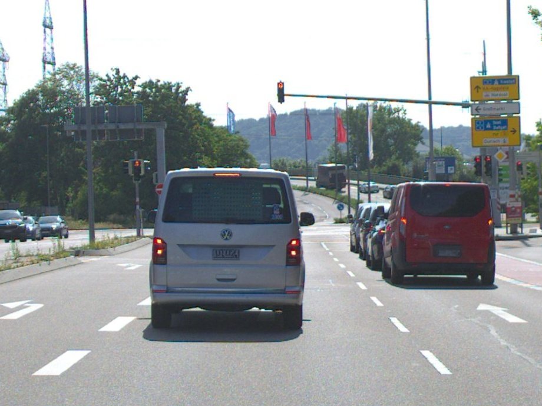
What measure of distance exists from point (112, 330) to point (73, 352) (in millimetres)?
3850

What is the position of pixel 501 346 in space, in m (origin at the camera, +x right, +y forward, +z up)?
(2.42, 21.15, -1.50)

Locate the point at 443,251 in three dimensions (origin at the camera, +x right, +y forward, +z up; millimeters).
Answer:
(3271, 38070, -906)

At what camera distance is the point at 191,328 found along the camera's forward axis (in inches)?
940

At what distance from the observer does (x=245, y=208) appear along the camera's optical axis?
2350 centimetres

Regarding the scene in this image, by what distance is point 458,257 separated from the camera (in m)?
38.1

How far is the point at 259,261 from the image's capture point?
23381 mm

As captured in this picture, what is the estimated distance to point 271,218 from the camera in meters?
23.5

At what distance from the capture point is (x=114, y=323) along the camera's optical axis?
24.5 m

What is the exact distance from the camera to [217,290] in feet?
76.7

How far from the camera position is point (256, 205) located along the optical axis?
23.5 metres

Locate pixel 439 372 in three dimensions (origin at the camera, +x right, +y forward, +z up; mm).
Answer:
(1507, 17985, -1503)

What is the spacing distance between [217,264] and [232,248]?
0.83 ft

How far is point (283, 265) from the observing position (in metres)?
23.4
